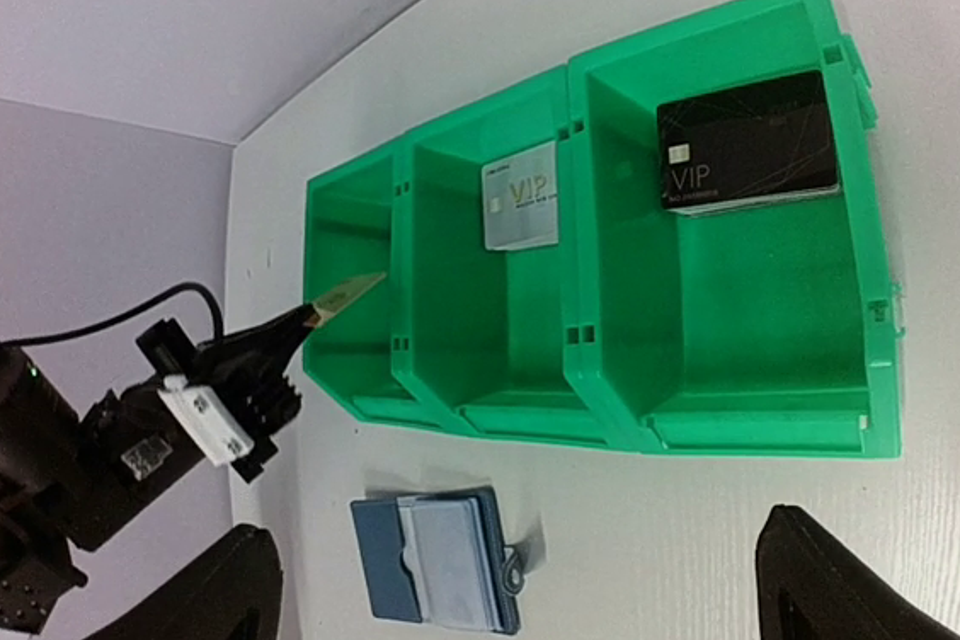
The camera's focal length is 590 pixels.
If the holder located at (436, 559) were picked up and set down at the black card located at (748, 142), which way would it have moved across the image: left or right?
right
In terms of horizontal position, is the silver-grey card located at (521, 196) to the right of the gripper?
yes
Which way must the black card located at (748, 142) move to reach the held card located at (348, 293), left or right?
left
Camera-relative depth: does the black card located at (748, 142) move closer or farther to get to the holder located at (436, 559)?
farther
In this photo, which way must the held card located at (348, 293) travel vertically to reach the black card located at (748, 142): up or down?
up
